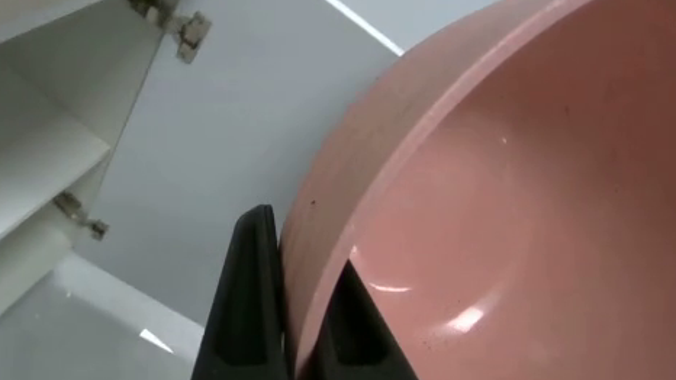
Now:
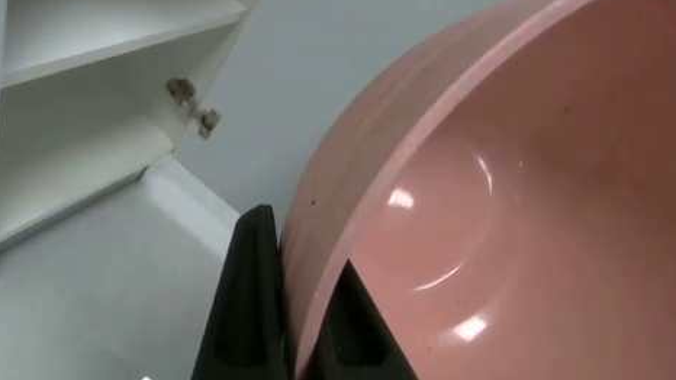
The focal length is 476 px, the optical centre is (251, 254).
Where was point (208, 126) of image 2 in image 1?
[99, 231]
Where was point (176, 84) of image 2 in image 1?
[62, 199]
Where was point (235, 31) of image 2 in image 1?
[107, 159]
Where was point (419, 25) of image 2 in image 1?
[267, 166]
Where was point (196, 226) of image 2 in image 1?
[111, 303]
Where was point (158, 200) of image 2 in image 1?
[70, 286]
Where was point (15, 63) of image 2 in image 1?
out of view
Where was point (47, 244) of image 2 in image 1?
out of view
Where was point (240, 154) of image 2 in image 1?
[136, 253]
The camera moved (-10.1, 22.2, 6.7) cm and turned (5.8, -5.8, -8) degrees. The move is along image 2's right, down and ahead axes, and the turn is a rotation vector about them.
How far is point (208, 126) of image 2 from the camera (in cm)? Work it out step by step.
In image 1: (99, 231)
Lens distortion: small
With the camera's turn undone = (99, 231) rotated by (-5.8, 5.8, 8) degrees = (152, 262)
Disparity in y = 262 - 126 = 136 px
Pixels from centre = 262 - 254 = 8 px
Depth = (focal length · move down - pixels from centre · move ahead) / disparity = (476 · 22.2 - 8 · 6.7) / 136 = (10567.2 - 53.6) / 136 = 10513.6 / 136 = 77.3 cm
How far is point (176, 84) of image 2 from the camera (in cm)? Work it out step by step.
In image 1: (62, 199)
Lens distortion: small
With the camera's turn undone = (62, 199) rotated by (-5.8, 5.8, 8) degrees = (123, 227)
Disparity in y = 227 - 84 = 143 px
Pixels from centre = 227 - 254 = -27 px
Depth = (focal length · move down - pixels from centre · move ahead) / disparity = (476 · 22.2 - (-27) · 6.7) / 143 = (10567.2 - (-180.9)) / 143 = 10748.1 / 143 = 75.2 cm
